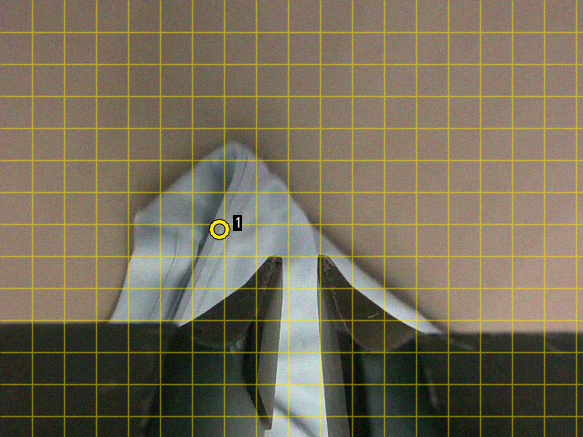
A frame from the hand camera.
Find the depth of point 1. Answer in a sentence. Point 1 lies at roughly 169 mm from the camera.
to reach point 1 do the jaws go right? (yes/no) No
